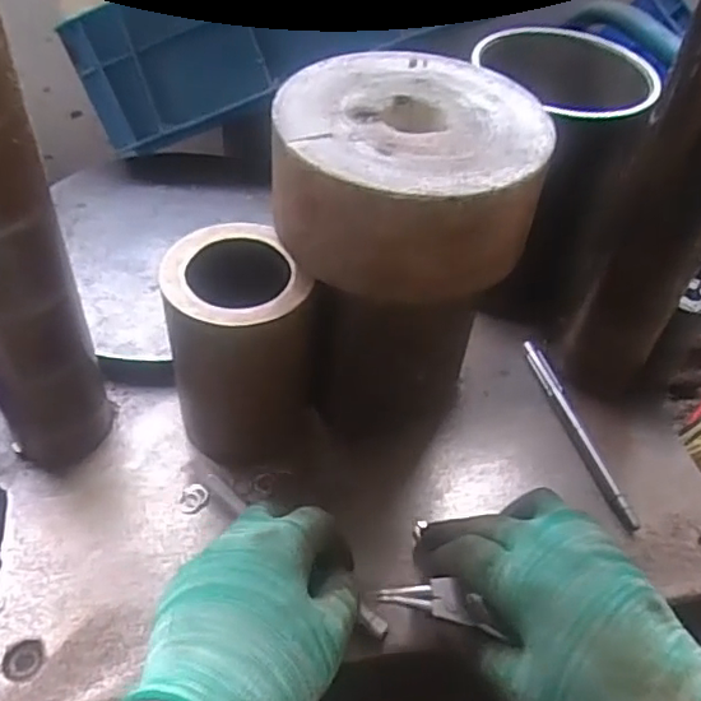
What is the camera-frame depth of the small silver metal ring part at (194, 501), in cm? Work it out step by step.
Edges: (194, 483), (194, 514)
Real size across the view ~ 2.0 cm
Apparent size = 514 - 483 = 31 px
Focal length ~ 720 px
Distance from the camera = focal length * real size / apparent size = 720 * 2.0 / 31 = 46.5 cm
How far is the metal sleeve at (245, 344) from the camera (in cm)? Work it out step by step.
Edges: (224, 224), (264, 462)
Real size across the view ~ 15.2 cm
Apparent size = sqrt((264 - 224)**2 + (462 - 224)**2) = 241 px
Distance from the camera = focal length * real size / apparent size = 720 * 15.2 / 241 = 45.4 cm
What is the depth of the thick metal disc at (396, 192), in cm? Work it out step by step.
Edges: (270, 156), (552, 154)
Real size across the view ~ 15.6 cm
Apparent size = sqrt((552 - 270)**2 + (156 - 154)**2) = 282 px
Distance from the camera = focal length * real size / apparent size = 720 * 15.6 / 282 = 39.8 cm
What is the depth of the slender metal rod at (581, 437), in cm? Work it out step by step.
Edges: (526, 341), (633, 532)
Real size across the view ~ 15.7 cm
Apparent size = sqrt((633 - 526)**2 + (532 - 341)**2) = 219 px
Distance from the camera = focal length * real size / apparent size = 720 * 15.7 / 219 = 51.6 cm
